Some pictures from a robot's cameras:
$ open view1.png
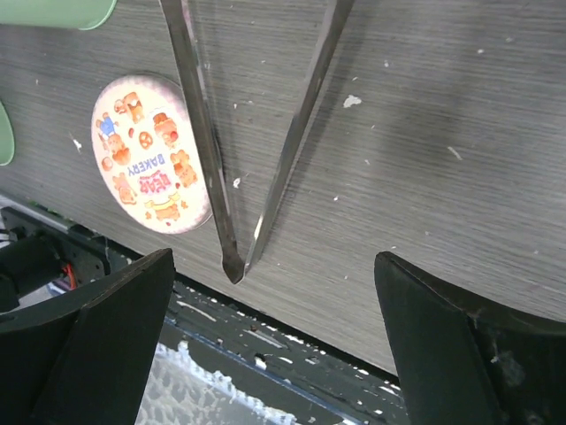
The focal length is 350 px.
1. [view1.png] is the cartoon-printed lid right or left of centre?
left
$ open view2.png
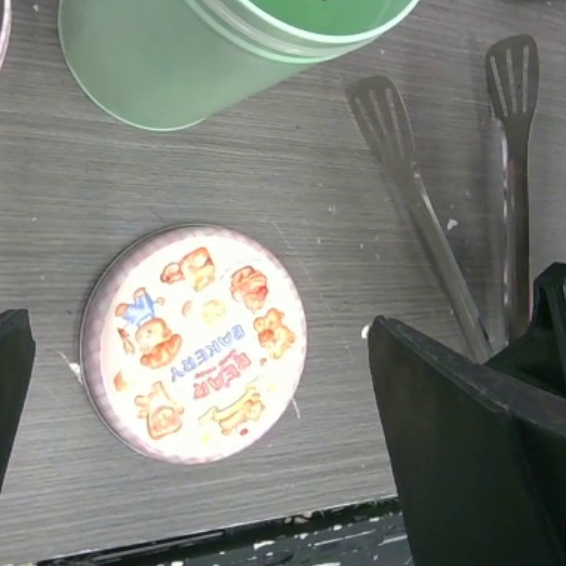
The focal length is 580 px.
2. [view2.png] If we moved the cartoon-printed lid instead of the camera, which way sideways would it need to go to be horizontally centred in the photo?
right
